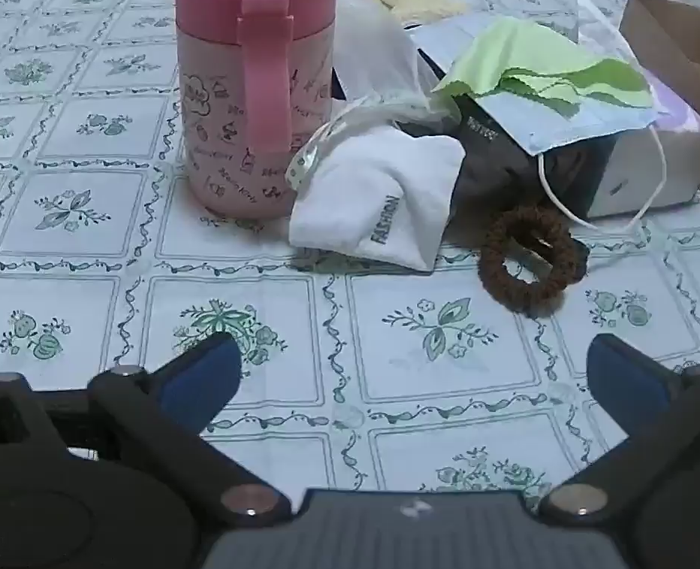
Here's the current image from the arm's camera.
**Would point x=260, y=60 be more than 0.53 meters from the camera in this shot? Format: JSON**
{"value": false}

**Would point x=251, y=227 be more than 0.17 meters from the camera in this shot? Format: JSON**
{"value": true}

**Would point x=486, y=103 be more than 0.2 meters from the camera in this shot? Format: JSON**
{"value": true}

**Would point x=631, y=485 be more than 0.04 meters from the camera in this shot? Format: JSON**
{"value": true}

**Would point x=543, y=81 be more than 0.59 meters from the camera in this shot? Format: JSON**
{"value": false}

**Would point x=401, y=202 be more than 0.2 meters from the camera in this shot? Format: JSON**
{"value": true}

